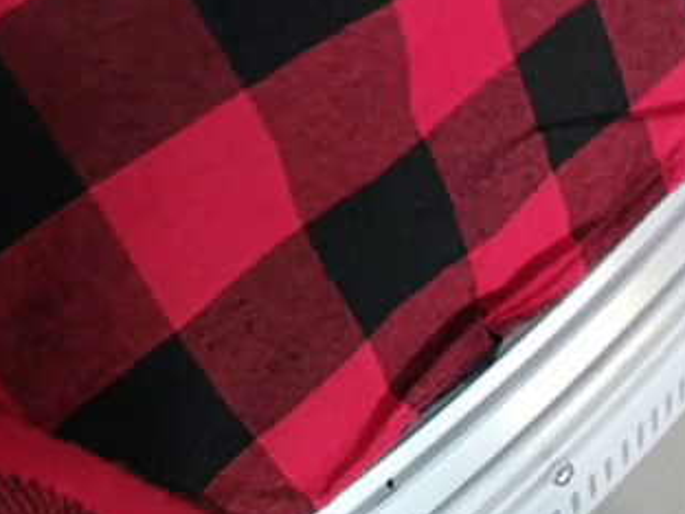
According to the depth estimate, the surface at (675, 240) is 29 cm from the camera.
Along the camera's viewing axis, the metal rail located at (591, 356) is 28 cm out.
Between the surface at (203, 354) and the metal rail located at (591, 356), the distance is 17 cm.
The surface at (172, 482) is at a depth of 18 cm.
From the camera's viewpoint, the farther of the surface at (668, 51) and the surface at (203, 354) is the surface at (668, 51).
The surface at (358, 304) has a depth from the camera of 19 cm.
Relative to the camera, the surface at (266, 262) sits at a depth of 17 cm.
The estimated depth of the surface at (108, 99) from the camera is 14 cm.
